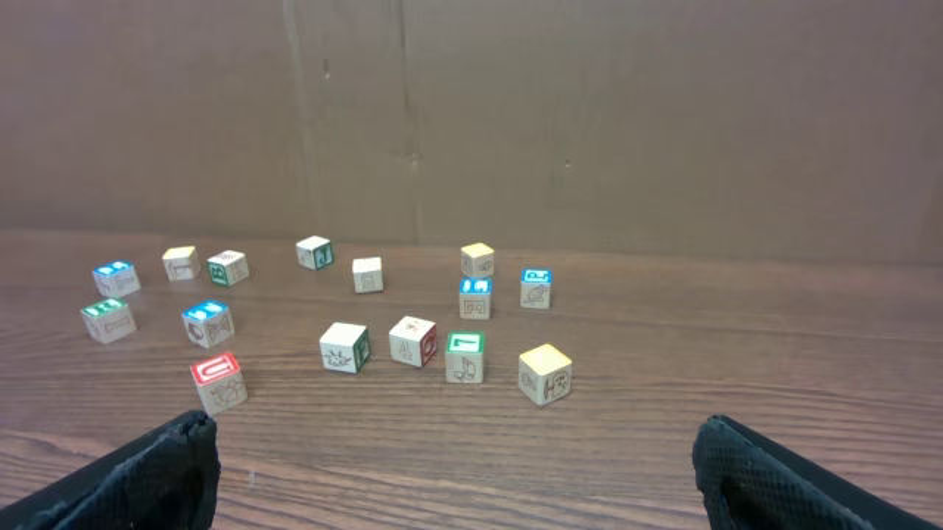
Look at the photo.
1. With the whitish cube near x=106, y=315 as the goal, is the required motion of the pale cube near x=545, y=367 to the left or to the right in the image?
1) left
2) right
1)
2. If the fingers spread to 0.08 m, is the pale cube near x=545, y=367 too wide for them?
1) Yes
2) No
2)
